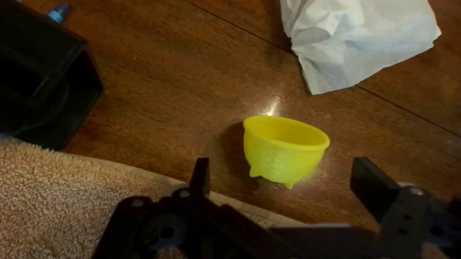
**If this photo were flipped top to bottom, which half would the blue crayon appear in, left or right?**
Left

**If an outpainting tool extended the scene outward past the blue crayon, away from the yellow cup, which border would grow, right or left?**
Left

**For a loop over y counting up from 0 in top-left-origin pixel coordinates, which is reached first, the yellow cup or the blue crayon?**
The blue crayon

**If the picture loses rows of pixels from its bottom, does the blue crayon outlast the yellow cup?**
Yes

